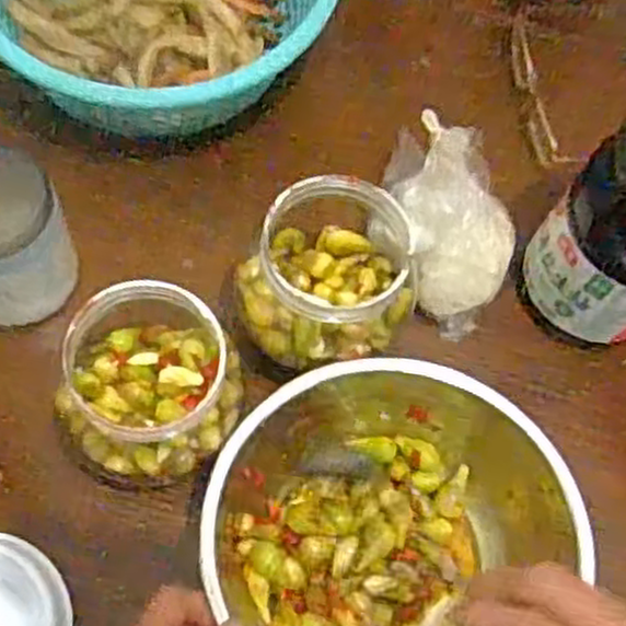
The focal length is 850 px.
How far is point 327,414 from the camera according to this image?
548mm

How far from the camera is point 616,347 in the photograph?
2.004ft

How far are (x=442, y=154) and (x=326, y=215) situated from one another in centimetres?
8.6

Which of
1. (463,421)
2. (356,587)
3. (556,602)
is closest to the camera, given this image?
(556,602)

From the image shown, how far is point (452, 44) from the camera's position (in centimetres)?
71.3

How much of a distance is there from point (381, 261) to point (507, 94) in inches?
9.11

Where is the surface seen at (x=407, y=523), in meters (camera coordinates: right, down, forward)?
(0.059, 0.134, 0.529)

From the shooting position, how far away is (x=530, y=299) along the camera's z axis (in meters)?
0.607

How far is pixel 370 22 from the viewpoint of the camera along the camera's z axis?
28.46 inches

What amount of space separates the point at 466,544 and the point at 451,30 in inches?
16.12

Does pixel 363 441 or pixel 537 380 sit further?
pixel 537 380

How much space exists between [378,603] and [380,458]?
91 millimetres

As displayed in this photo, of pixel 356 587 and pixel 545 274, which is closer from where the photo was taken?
pixel 356 587

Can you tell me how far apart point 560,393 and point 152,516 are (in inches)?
11.93

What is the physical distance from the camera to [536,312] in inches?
24.20

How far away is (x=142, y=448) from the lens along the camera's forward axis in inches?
18.84

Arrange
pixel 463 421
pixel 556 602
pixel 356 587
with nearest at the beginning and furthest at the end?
pixel 556 602, pixel 356 587, pixel 463 421

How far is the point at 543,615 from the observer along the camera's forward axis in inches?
13.69

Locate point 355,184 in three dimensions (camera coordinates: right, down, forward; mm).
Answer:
(23, -72, 502)

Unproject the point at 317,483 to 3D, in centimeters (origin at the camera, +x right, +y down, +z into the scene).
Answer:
(0.3, 11.0, 53.5)

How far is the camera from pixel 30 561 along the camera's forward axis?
46.8 centimetres

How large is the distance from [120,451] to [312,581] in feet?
0.465
